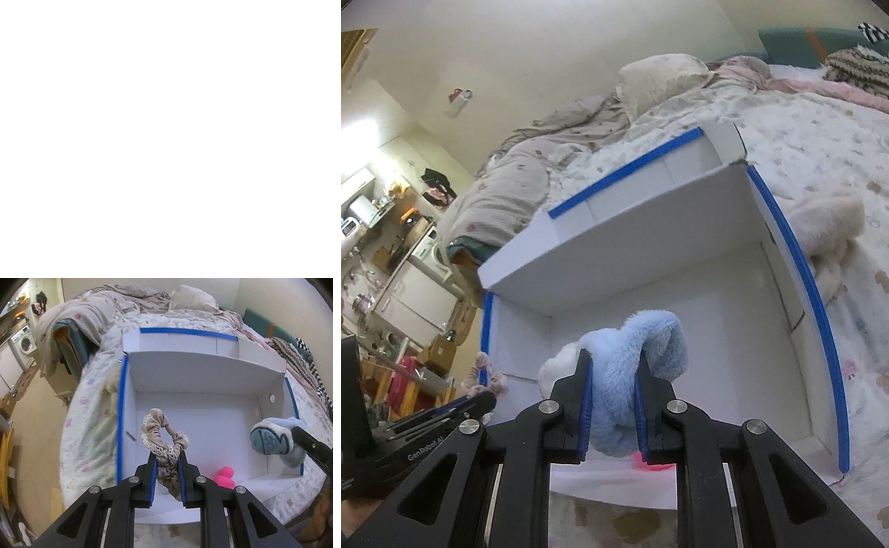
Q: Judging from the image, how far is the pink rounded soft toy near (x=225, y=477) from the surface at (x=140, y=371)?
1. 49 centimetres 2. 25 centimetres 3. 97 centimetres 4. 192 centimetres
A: 2
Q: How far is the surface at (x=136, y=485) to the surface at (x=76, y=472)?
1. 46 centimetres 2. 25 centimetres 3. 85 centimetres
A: 2
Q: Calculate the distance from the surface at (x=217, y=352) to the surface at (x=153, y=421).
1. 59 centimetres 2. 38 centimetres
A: 2
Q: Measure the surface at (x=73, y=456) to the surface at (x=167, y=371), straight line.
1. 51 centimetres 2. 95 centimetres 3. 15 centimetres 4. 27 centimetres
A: 4
